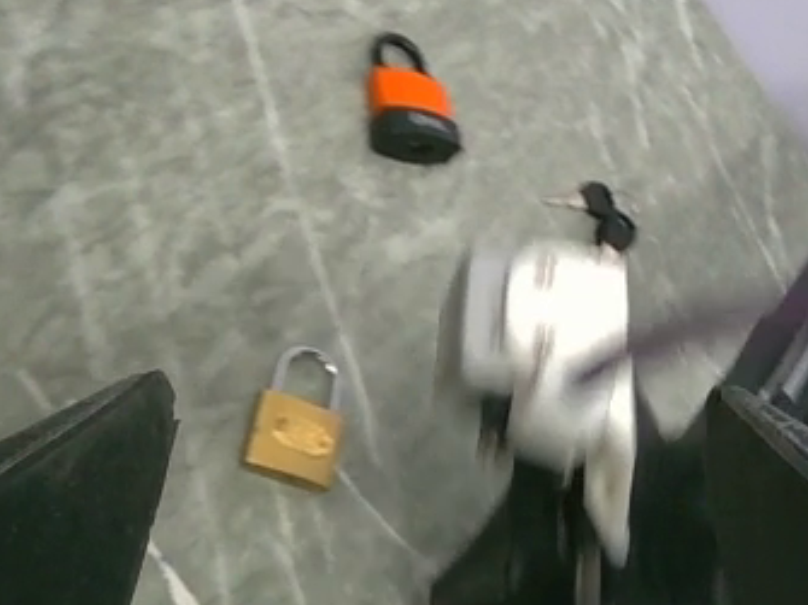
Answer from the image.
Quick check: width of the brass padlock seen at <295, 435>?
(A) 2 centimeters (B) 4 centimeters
(B)
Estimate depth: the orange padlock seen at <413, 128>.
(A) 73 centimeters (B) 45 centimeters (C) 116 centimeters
(B)
